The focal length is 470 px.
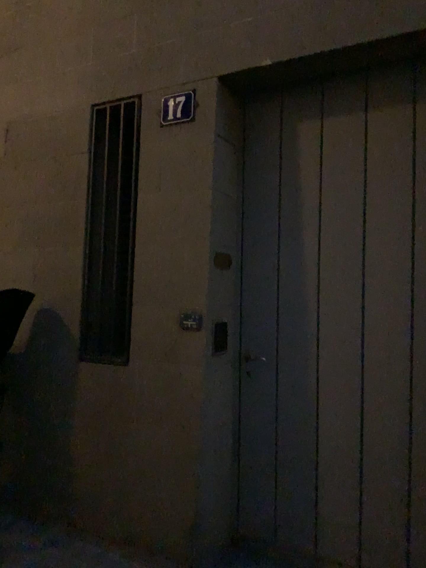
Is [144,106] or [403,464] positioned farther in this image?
[144,106]

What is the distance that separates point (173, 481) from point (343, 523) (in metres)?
0.81

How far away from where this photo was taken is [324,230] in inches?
89.0

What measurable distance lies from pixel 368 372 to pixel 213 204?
1.07 m

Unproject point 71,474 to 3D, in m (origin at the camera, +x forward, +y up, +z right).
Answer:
(2.58, -1.07, -0.77)

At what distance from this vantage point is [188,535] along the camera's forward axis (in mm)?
2195

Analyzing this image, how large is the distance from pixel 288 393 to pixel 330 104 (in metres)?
1.41

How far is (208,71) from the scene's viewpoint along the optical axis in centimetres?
232

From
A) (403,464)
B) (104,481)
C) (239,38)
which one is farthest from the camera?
(104,481)

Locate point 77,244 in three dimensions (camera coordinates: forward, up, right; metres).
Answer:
(2.69, 0.19, -0.76)

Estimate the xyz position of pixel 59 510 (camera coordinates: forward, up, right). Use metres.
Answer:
(2.59, -1.28, -0.84)

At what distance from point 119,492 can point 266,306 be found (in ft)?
3.94

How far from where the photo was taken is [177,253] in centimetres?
233

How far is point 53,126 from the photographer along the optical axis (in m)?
2.84

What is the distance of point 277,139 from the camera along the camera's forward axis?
2.38 metres

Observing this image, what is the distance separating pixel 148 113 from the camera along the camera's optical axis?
2482 millimetres

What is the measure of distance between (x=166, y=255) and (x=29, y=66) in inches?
65.0

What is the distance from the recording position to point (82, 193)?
2668 mm

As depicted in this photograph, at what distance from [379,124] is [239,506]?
6.51 ft

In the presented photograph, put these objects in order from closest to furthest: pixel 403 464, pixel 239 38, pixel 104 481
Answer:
pixel 403 464, pixel 239 38, pixel 104 481

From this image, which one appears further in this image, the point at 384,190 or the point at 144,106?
the point at 144,106

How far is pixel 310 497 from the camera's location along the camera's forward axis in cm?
226

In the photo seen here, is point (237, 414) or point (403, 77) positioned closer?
point (403, 77)
